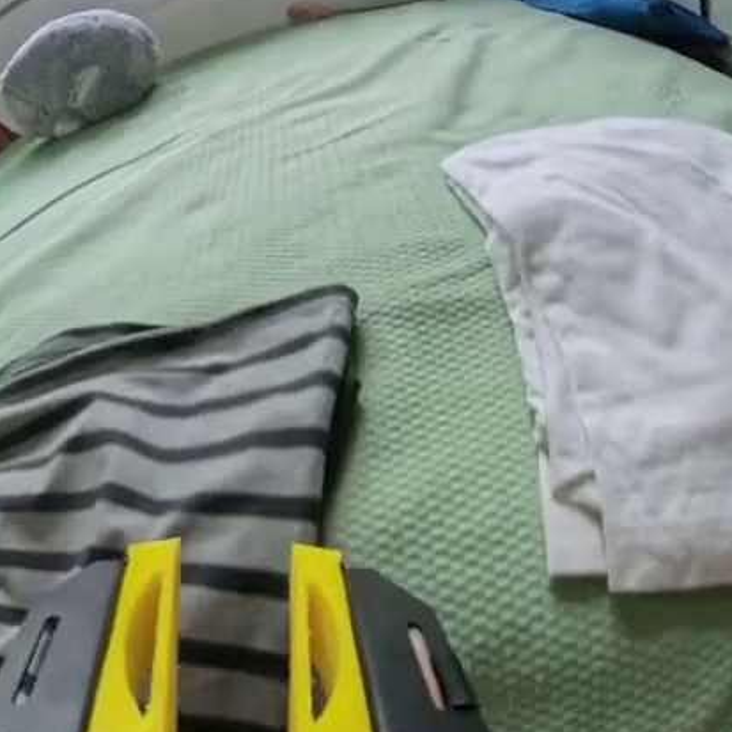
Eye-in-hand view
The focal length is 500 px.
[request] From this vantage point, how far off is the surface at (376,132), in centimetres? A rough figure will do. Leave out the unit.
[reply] 50
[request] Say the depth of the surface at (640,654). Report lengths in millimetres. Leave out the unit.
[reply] 176
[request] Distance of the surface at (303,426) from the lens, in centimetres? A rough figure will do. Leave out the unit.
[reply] 24
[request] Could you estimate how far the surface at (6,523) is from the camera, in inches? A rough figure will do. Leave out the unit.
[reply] 9
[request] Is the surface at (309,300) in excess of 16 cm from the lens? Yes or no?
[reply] yes
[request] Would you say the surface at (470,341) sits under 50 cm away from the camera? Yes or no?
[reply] yes
